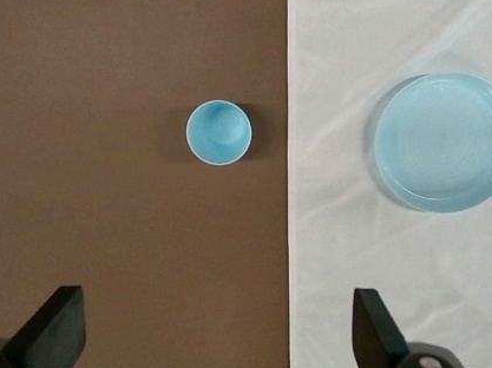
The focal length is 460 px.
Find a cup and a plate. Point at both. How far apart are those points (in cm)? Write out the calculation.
Cup: at (218, 132), depth ≈ 61.0 cm
Plate: at (446, 143), depth ≈ 59.9 cm
Difference across the image ≈ 30.0 cm
Depth difference = 61.0 − 59.9 = 1.1 cm
Straight-line distance = √(difference across the image² + depth difference²) = √(30.0² + 1.1²) = 30.0 cm
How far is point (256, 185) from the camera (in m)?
0.625
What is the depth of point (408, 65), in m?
0.592
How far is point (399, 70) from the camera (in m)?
0.594
